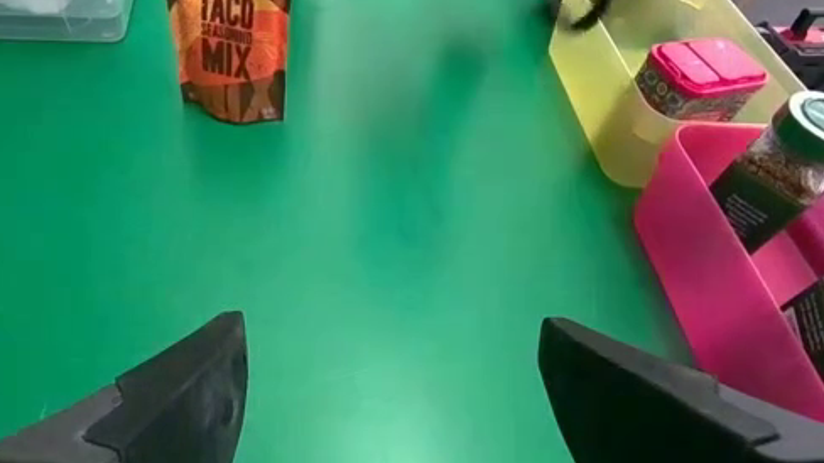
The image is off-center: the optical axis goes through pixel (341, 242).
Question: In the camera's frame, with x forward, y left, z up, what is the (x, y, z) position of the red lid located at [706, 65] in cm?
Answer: (33.7, -22.3, 11.1)

